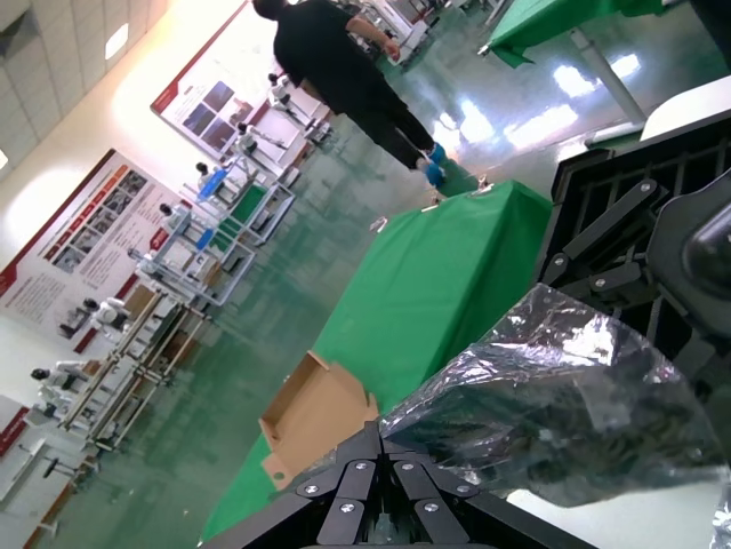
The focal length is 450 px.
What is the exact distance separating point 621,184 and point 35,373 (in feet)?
25.277

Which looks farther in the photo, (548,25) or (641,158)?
(548,25)

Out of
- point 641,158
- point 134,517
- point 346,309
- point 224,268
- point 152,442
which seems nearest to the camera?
point 641,158

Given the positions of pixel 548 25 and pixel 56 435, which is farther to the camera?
pixel 56 435

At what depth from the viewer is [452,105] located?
15.056ft

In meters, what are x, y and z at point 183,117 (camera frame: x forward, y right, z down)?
(8.030, -3.229, -2.795)

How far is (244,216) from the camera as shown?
22.696 feet

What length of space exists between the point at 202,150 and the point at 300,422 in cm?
805.4

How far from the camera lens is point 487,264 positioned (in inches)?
39.56

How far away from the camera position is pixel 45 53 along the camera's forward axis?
18.517 feet

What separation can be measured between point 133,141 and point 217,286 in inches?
121.17

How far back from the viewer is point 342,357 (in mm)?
1232

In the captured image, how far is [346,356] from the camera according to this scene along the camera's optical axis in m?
1.212

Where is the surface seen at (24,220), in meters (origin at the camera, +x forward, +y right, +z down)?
(7.093, -5.409, -0.837)

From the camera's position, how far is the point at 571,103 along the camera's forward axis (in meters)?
2.899

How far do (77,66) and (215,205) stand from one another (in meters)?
2.812

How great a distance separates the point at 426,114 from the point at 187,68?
5265 mm

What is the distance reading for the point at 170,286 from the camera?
690.2cm

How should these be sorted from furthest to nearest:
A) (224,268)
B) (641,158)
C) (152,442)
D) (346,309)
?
(224,268), (152,442), (346,309), (641,158)

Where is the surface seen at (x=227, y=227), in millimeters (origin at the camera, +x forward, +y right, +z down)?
(6896, -2071, -699)

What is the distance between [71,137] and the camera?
741.5 cm

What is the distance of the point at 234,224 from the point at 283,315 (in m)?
2.468

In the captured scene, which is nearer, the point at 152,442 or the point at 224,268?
the point at 152,442
